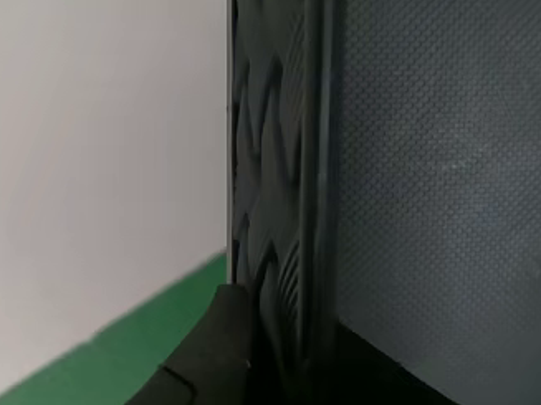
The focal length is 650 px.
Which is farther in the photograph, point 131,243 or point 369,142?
point 131,243

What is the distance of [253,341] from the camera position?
83 millimetres

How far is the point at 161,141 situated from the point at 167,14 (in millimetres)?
35

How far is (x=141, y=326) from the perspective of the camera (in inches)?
7.16

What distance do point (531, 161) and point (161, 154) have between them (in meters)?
0.092

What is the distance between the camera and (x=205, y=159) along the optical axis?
18.1 cm

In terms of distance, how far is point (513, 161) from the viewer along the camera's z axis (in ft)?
0.476

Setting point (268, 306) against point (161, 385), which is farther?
point (268, 306)

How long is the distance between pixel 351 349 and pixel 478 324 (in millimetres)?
78

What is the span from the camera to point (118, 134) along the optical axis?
17.6 centimetres

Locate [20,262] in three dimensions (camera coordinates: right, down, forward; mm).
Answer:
(-70, 17, 174)

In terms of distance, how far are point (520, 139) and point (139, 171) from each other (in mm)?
95

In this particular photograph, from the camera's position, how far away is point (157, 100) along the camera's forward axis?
177mm

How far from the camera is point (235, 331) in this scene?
8.4cm

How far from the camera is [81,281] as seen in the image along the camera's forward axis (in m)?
0.177

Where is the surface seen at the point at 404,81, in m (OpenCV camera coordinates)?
(0.026, -0.024, 0.134)

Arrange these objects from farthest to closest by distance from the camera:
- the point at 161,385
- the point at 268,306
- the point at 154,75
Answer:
the point at 154,75
the point at 268,306
the point at 161,385

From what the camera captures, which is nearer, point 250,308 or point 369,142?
point 250,308

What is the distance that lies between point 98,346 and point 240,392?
124mm

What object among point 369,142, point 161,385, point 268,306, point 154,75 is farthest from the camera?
point 154,75

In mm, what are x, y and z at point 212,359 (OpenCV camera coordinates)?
(-7, 18, 74)

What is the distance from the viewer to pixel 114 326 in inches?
7.10

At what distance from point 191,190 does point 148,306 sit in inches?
1.38
